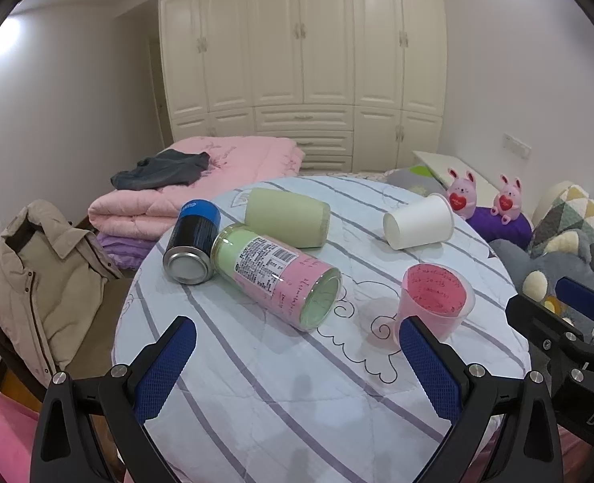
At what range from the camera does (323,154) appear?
1.991 meters

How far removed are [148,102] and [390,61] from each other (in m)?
3.228

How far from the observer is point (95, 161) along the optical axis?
1.934m

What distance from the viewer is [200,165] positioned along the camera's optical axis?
3.453 feet

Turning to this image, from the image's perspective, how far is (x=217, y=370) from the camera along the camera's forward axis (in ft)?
0.637

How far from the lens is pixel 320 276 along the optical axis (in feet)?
0.671

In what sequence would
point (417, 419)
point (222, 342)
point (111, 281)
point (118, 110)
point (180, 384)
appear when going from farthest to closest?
point (118, 110), point (111, 281), point (222, 342), point (180, 384), point (417, 419)

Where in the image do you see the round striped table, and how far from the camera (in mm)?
[302, 404], 170 mm

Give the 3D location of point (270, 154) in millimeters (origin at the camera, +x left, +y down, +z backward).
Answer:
(142, -467, -1263)

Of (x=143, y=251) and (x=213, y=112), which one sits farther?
(x=213, y=112)

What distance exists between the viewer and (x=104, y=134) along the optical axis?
1.988m

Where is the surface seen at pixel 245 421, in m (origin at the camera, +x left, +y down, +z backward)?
(0.042, 0.143, -0.157)

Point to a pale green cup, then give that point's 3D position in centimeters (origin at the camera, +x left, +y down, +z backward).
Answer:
(287, 217), at (1.1, -3.0, -30.6)

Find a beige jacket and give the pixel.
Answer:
(29, 280)

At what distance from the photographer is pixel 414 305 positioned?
172 mm

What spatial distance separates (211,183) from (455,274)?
925 mm

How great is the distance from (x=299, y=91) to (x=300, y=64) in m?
0.235

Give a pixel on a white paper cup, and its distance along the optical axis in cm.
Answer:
[420,227], 29.7 cm

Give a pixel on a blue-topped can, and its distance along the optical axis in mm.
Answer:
(193,242), 267 mm

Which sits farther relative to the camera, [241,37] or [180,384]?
[241,37]

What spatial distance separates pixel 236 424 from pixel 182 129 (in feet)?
7.631

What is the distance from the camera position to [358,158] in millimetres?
1980
